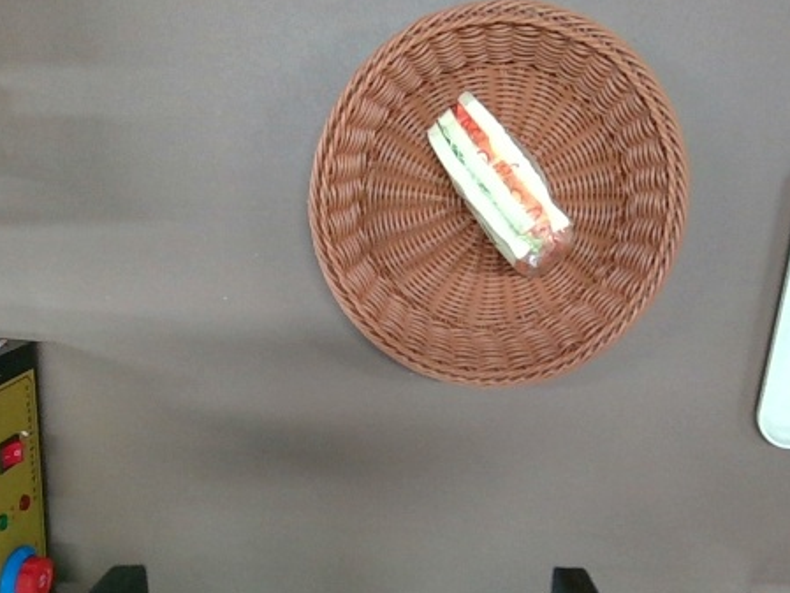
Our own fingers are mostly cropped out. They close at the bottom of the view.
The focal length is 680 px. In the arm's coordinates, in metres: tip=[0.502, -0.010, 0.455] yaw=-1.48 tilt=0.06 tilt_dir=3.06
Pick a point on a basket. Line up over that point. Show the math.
Basket: at (414, 271)
Going straight down, the gripper lands at: (394, 305)
Error right in the image ≈ 0.018 m
Error up in the image ≈ 0.028 m
Image right, in the arm's axes = (cos(yaw), sin(yaw)) = (cos(-1.48), sin(-1.48)) = (0.091, -0.996)
Image up, in the arm's axes = (-sin(yaw), cos(yaw)) = (0.996, 0.091)
Move = error right · image right + error up · image up = 0.018 · (0.091, -0.996) + 0.028 · (0.996, 0.091) = (0.030, -0.015) m
Goal = tip + move = (0.502, -0.010) + (0.030, -0.015) = (0.532, -0.025) m
Distance to move = √(0.030² + (-0.015)²) = 0.034 m
Lined up already (within 0.02 m)? 0.034 ≥ 0.02, so no
